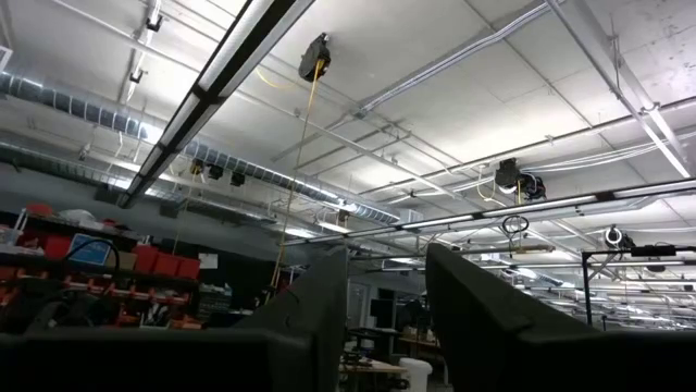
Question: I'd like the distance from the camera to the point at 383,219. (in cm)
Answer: 498.7 cm, roughly.

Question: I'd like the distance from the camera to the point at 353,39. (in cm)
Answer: 239.0 cm, roughly.

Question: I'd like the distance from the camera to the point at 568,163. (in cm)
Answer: 332.8 cm, roughly.

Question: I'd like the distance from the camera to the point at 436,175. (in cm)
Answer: 395.6 cm, roughly.

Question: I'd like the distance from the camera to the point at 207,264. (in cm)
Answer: 475.5 cm, roughly.

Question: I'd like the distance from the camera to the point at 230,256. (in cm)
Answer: 492.5 cm, roughly.

